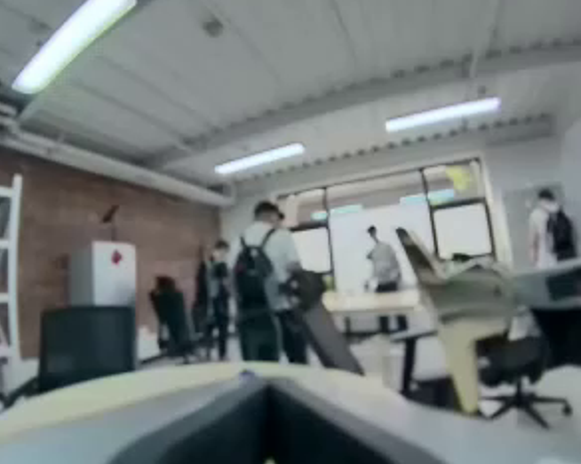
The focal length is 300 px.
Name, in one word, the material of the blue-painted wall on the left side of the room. Brick (unpainted)
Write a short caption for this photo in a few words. People gathered in a bright office workshop
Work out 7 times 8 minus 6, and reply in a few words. It equals 50
Estimate how far from the lens the table near (114, 389) is. Use a full sentence. In this image, the depth of the table near (114, 389) is roughly 0.79 metres.
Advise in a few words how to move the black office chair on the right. Roll it by its backrest
